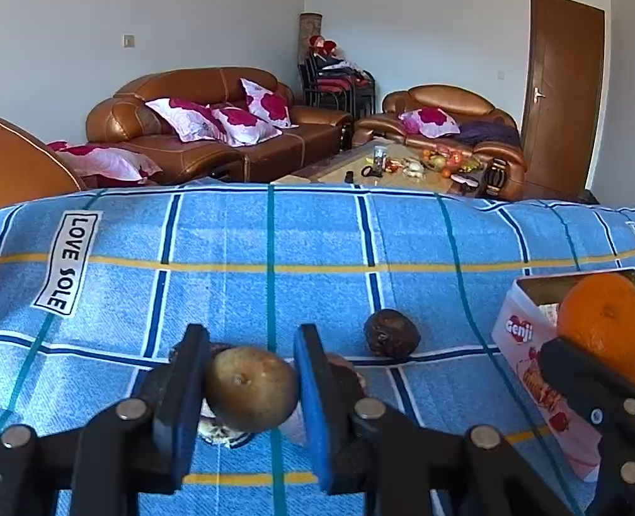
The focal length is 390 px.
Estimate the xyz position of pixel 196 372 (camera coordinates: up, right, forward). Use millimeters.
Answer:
(-29, -30, 92)

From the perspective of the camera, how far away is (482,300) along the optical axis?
11.88 inches

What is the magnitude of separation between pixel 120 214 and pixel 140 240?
1.27 inches

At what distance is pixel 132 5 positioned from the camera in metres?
1.982

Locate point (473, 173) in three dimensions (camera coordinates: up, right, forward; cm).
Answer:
(45.2, 88.5, 199.8)

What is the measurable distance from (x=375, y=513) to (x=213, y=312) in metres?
0.217

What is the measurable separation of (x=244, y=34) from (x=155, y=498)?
12.090 ft

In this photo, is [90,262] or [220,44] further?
[220,44]

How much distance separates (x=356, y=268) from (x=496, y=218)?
0.162 meters

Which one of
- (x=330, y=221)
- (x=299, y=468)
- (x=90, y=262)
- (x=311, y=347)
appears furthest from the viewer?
(x=330, y=221)

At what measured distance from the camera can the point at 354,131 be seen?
3279 millimetres

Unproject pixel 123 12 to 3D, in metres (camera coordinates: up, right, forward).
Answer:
(1.646, -1.226, 1.938)

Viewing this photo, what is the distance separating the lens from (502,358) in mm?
252

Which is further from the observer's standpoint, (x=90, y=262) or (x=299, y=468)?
(x=90, y=262)

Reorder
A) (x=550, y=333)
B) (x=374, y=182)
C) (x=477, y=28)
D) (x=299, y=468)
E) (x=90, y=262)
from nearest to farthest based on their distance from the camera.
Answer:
(x=299, y=468), (x=550, y=333), (x=90, y=262), (x=374, y=182), (x=477, y=28)

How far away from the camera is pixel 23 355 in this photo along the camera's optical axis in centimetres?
18.6

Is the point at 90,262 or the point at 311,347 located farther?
the point at 90,262

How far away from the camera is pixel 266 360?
10.4 centimetres

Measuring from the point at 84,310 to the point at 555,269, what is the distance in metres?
0.408

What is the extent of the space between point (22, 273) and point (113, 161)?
1099 mm

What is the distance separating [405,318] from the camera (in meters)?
0.254

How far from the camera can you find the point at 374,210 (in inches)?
12.86

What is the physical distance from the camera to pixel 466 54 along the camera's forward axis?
348.1 cm
